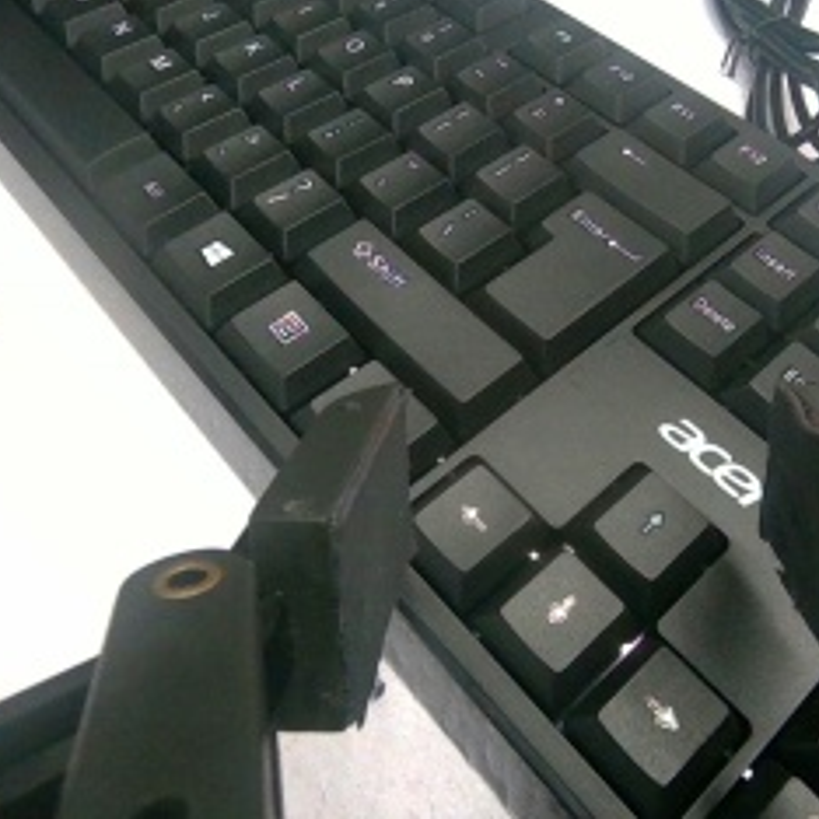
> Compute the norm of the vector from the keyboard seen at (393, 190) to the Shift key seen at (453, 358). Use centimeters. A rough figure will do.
4 centimeters
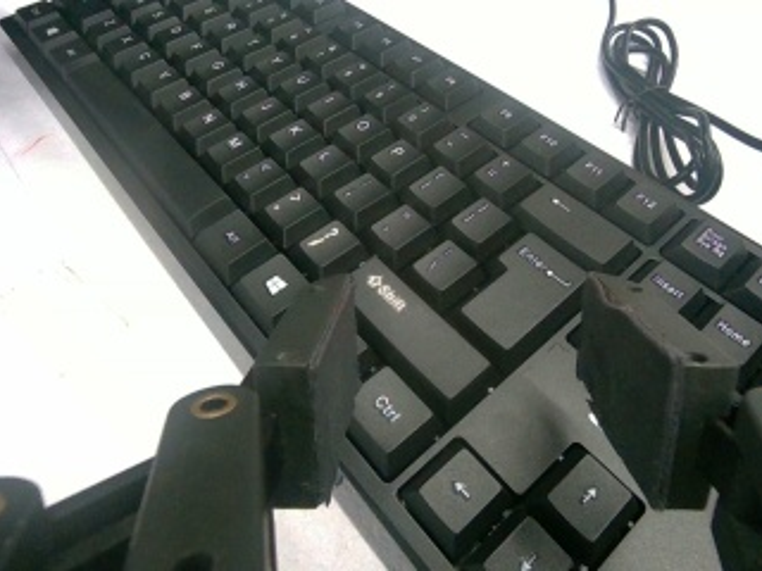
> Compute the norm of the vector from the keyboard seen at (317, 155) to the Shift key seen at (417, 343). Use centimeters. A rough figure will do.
8 centimeters
